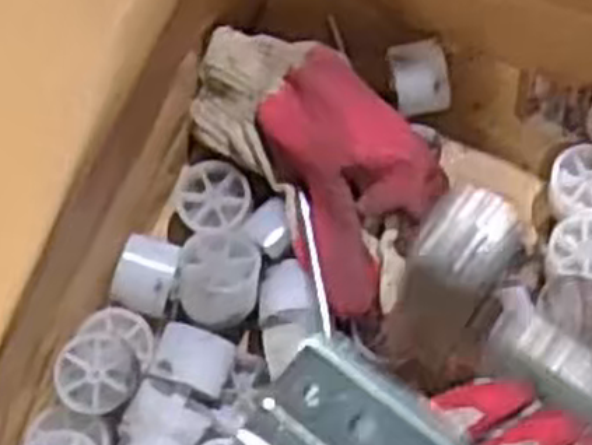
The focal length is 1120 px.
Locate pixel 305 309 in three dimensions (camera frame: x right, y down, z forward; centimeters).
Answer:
(0.4, 3.9, 50.4)

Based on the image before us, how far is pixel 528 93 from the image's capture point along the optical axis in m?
0.562

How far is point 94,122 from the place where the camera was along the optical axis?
0.428 m

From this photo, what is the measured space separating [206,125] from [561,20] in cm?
17.8

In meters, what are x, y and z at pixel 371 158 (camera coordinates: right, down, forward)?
(0.033, -0.028, 0.490)

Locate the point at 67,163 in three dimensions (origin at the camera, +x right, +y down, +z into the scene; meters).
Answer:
(-0.084, -0.022, 0.421)

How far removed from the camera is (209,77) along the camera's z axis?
544 mm

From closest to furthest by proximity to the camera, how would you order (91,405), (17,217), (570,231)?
(17,217) < (91,405) < (570,231)

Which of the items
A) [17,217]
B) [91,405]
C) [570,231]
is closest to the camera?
[17,217]

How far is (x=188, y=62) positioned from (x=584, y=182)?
197mm

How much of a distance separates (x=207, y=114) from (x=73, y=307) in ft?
0.375

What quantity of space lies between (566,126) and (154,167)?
20.4 centimetres

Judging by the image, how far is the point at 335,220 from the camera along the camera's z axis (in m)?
0.496

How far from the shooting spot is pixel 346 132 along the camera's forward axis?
49.8cm

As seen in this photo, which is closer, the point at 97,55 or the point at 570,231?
the point at 97,55

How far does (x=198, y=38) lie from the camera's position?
532 mm

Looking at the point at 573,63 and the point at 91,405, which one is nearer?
the point at 91,405

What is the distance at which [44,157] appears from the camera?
422 mm

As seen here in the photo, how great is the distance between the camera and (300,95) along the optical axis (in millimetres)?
514

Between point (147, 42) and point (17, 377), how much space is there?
145mm

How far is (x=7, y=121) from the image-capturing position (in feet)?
1.419
